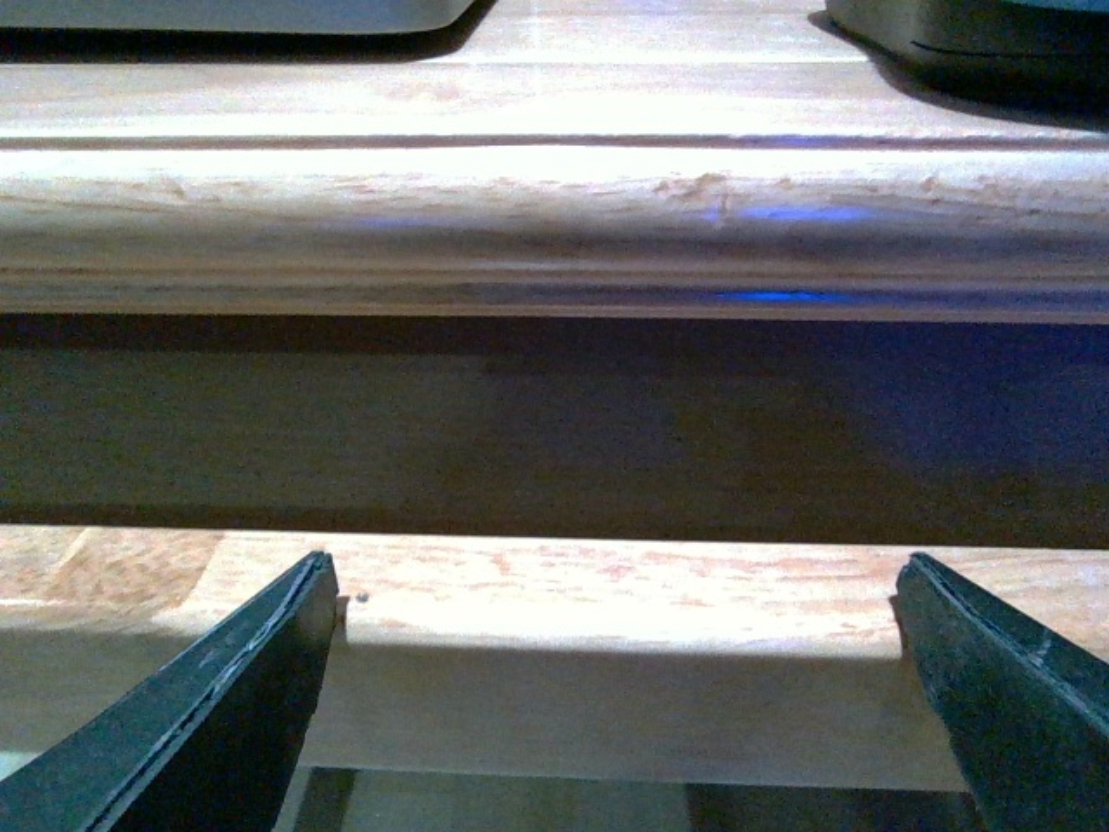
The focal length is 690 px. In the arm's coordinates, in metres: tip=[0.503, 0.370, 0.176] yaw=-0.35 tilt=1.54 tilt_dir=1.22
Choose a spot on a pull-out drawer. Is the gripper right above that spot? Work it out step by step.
Pull-out drawer: at (607, 642)
Going straight down, the gripper lands at: (609, 615)
Gap right in the image ≈ -0.001 m
Gap up in the image ≈ -0.004 m
Image right, in the arm's axes = (cos(yaw), sin(yaw)) = (cos(-0.35), sin(-0.35)) = (0.939, -0.343)
Image up, in the arm's axes = (-sin(yaw), cos(yaw)) = (0.343, 0.939)
Move = gap right × image right + gap up × image up = -0.001 × (0.939, -0.343) + (-0.004) × (0.343, 0.939) = (-0.002, -0.003) m
Goal = tip + move = (0.503, 0.370) + (-0.002, -0.003) = (0.501, 0.367) m
Distance to move = √((-0.002)² + (-0.003)²) = 0.004 m
Lined up (within 0.02 m)? 0.004 < 0.02, so yes
